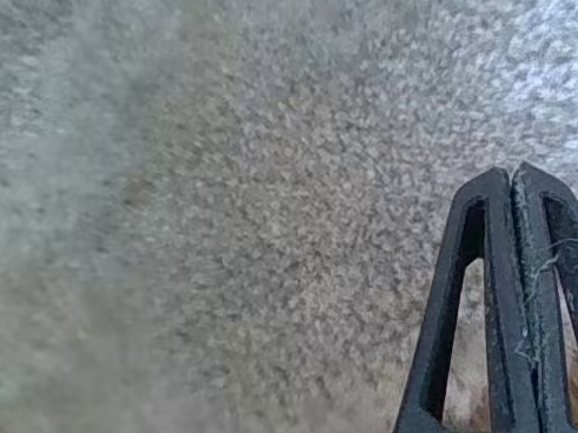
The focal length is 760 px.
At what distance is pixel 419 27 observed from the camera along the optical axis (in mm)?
155

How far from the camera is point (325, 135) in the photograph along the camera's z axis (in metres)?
0.177

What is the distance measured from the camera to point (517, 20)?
0.142m

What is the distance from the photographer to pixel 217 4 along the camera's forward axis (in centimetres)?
18.5

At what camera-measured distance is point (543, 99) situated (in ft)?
0.470

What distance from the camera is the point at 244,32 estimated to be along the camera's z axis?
18.3 cm

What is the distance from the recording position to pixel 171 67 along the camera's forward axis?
0.200m

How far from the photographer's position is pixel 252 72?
185 mm

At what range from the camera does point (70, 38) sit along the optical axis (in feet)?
0.714
